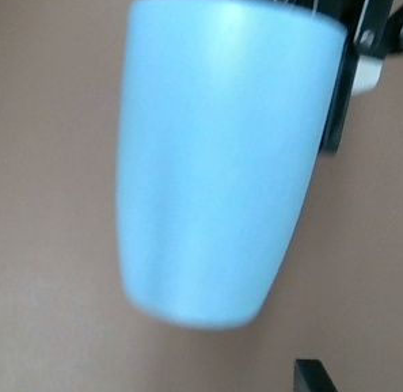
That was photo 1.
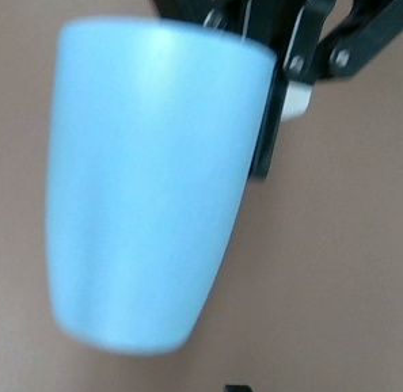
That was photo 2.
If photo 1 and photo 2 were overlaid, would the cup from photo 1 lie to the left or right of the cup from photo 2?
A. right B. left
A. right
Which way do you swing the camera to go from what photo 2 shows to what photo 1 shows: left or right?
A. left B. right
A. left
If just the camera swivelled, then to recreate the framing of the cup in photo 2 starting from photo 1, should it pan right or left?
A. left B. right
B. right
